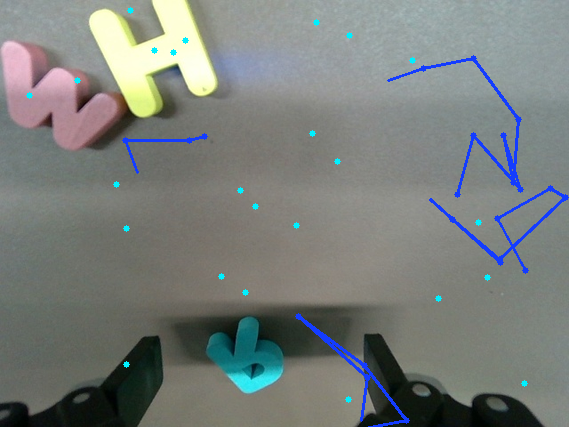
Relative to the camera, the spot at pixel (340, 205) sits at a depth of 5.3 inches.
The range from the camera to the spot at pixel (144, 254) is 5.5 inches.
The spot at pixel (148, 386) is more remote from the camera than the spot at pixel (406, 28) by 0.9 inches.
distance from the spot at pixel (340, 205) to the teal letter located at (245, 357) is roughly 3.1 inches
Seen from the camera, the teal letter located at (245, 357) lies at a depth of 5.9 inches.
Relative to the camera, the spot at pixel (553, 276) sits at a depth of 5.9 inches.
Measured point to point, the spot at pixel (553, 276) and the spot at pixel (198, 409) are 7.1 inches apart.
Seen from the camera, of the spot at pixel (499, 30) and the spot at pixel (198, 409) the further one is the spot at pixel (198, 409).
